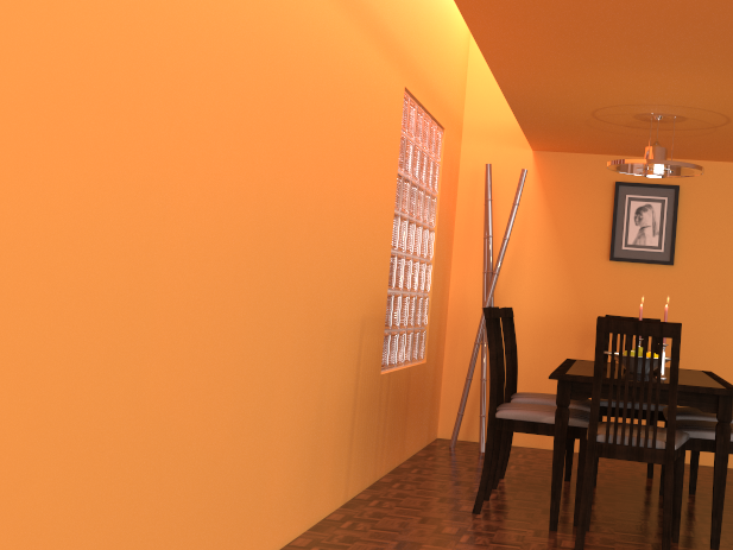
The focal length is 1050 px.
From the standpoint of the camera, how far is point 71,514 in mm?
2025

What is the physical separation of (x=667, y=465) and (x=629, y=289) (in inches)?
102

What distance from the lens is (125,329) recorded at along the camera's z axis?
217 centimetres

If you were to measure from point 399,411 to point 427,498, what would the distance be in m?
0.75

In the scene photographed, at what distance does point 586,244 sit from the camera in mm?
5978

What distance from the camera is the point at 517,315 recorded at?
6.06m

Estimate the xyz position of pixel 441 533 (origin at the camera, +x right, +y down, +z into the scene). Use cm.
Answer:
(26, 90, 366)

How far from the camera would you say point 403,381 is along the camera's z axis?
16.5 feet

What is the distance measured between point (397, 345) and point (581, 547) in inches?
63.1

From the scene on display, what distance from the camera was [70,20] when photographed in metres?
1.88

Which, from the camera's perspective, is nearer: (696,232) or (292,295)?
(292,295)

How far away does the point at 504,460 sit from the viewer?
192 inches

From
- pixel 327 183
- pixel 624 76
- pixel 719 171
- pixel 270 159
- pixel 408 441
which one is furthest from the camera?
pixel 719 171

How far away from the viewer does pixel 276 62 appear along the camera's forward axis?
2922 mm

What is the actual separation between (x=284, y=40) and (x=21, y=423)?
150 cm

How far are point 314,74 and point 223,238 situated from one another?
834mm

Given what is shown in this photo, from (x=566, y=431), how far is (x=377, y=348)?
3.10ft

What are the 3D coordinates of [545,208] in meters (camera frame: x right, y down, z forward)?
(1.04, -0.39, 6.04)

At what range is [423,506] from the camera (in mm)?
4119

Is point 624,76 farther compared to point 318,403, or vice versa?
point 624,76

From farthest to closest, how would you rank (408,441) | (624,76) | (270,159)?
(408,441) → (624,76) → (270,159)

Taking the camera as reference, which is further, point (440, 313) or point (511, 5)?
point (440, 313)

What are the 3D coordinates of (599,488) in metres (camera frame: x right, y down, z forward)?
(1.07, 0.99, 4.79)
